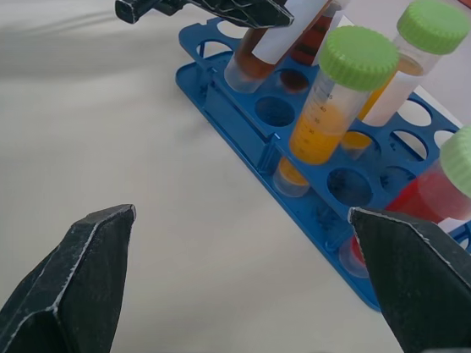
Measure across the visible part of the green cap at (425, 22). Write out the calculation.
True span ~ 3.4 cm
Edge pixels: (404, 12), (462, 40)
Span in the image = sqrt((462 - 404)**2 + (40 - 12)**2) = 64 px
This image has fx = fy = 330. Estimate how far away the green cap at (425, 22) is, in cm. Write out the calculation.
Distance from the camera = focal length * true span / span in the image = 330 * 3.4 / 64 = 17.5 cm
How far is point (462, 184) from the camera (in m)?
0.129
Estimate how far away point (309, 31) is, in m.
0.234
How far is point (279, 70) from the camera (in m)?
0.252
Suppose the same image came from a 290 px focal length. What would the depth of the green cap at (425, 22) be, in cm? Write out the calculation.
Distance from the camera = focal length * true span / span in the image = 290 * 3.4 / 64 = 15.4 cm
